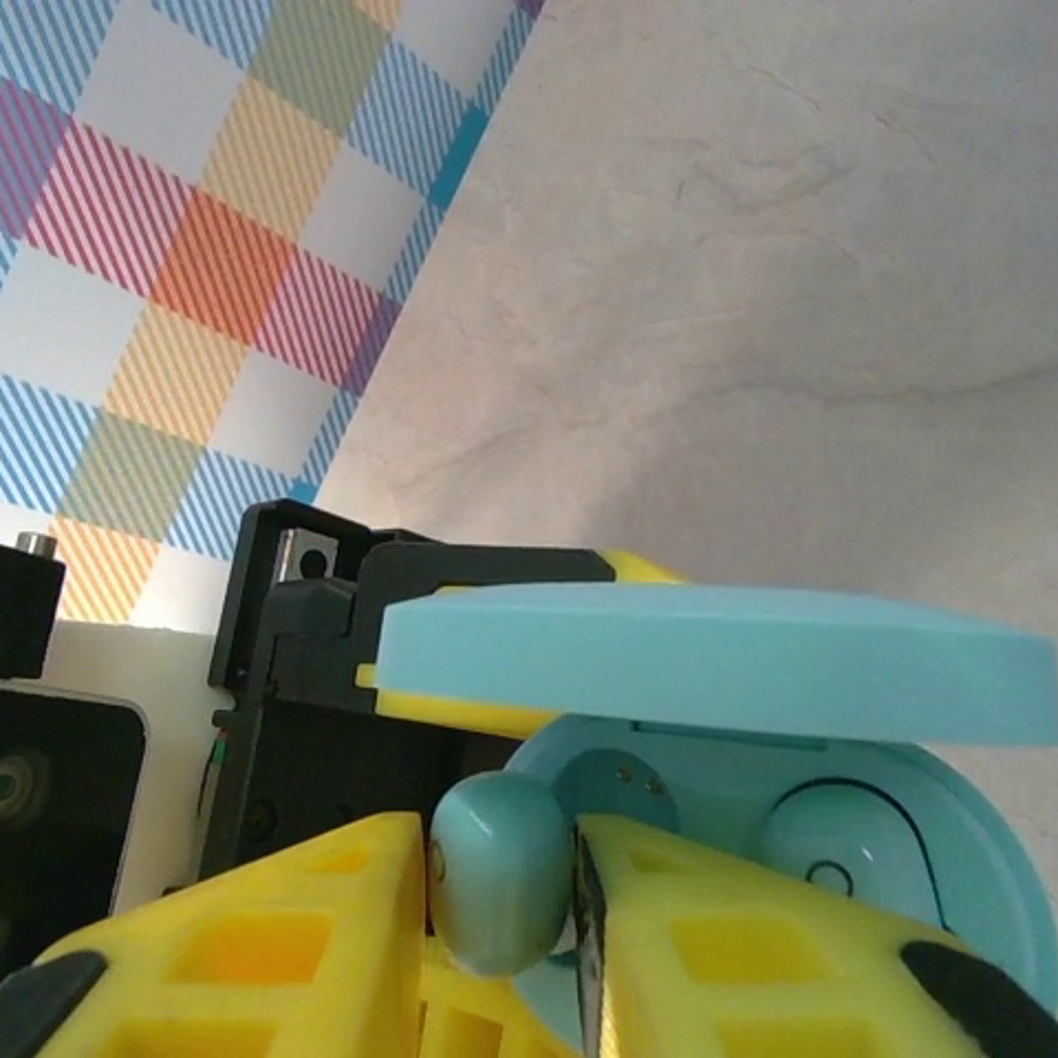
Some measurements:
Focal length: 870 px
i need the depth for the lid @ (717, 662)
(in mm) Approximately 59 millimeters.
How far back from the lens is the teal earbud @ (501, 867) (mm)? About 82 millimeters.
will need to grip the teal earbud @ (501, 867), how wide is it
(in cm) I'd put it at 1.4 centimeters.
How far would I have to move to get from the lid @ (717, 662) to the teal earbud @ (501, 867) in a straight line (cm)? The distance is about 3.6 centimeters.
